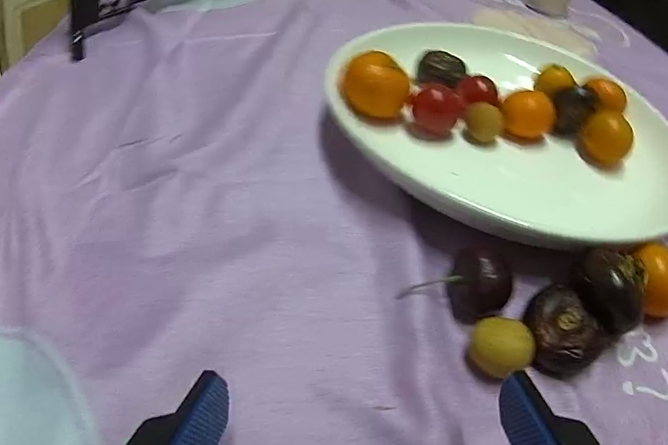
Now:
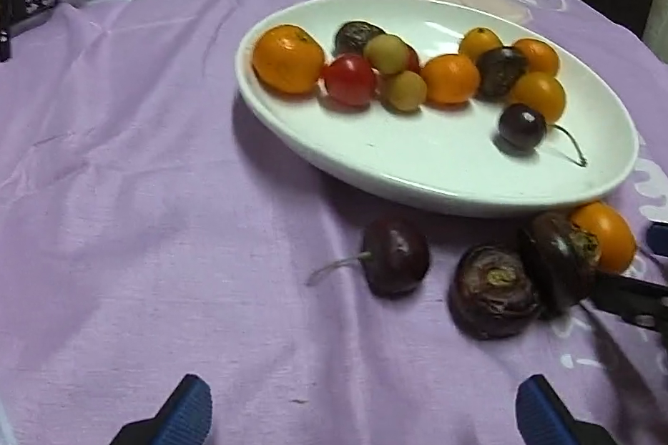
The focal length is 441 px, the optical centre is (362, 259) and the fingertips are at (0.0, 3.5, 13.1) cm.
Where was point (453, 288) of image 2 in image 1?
[530, 316]
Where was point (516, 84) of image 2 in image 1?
[588, 122]
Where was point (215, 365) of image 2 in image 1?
[299, 374]
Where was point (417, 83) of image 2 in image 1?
[494, 114]
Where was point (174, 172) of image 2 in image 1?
[264, 185]
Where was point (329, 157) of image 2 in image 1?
[419, 182]
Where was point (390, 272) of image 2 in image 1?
[478, 297]
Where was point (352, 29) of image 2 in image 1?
[435, 58]
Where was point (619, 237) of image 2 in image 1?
out of view
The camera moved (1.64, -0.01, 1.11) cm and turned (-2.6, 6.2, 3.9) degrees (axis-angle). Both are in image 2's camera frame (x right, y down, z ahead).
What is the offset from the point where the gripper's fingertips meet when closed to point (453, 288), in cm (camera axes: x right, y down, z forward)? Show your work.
Match in image 1: (530, 316)
Lens distortion: too large to triangulate
Depth by eye ~ 17.1 cm
Right of the camera = (x - centre x) * depth / focal length = (453 - 362) * 17.1 / 441 = 3.5 cm
Down from the camera = (y - centre y) * depth / focal length = (288 - 259) * 17.1 / 441 = 1.1 cm
Offset = (right, down, depth) - fingertips = (3.5, 1.1, 17.1) - (0.0, 3.5, 13.1) = (3.5, -2.4, 4.0) cm
Would closing now pinch that exact spot? no
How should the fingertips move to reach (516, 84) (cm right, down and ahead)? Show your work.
Match in image 1: (588, 122)
Lens distortion: too large to triangulate
Depth by eye ~ 25.0 cm
Right of the camera ~ 9.7 cm
Down from the camera ~ -11.0 cm
Offset = (right, down, depth) - fingertips = (9.7, -11.0, 25.0) - (0.0, 3.5, 13.1) = (9.7, -14.5, 11.9) cm
Would closing now pinch that exact spot? no
